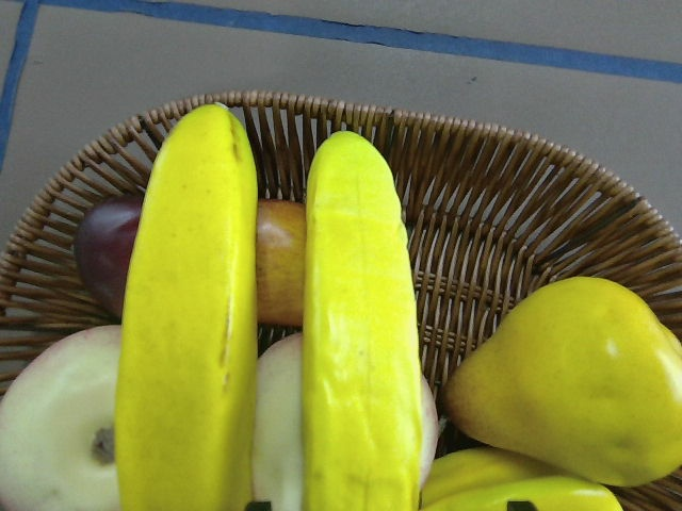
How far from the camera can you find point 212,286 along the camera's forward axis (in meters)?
0.149

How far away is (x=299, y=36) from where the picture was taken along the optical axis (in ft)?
0.845

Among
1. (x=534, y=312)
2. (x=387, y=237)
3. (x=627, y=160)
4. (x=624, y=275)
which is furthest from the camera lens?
(x=627, y=160)

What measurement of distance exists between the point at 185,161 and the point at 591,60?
20.9cm

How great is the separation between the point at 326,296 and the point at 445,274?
0.110m

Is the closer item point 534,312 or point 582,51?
point 534,312

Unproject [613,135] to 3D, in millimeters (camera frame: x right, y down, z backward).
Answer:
(135, -59, -246)

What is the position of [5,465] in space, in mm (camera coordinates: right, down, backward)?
(-110, 69, -160)

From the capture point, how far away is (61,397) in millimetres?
167

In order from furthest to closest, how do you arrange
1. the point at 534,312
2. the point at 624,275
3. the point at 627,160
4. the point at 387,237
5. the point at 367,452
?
the point at 627,160, the point at 624,275, the point at 534,312, the point at 387,237, the point at 367,452

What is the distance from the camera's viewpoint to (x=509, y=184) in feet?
0.724

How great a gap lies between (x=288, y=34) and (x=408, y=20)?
0.063 m

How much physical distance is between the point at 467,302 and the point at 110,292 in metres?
0.158

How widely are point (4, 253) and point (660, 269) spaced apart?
27.8cm

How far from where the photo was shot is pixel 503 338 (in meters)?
0.199

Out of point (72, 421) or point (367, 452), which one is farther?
point (72, 421)

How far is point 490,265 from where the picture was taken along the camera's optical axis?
23.9cm

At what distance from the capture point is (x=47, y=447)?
6.32 inches

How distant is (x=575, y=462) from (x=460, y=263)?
0.099 metres

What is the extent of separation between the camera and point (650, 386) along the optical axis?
0.529ft

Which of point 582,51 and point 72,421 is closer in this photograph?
point 72,421

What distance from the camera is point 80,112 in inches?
10.26

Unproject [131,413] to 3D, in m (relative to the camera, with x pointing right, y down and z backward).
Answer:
(-0.061, 0.046, -0.142)
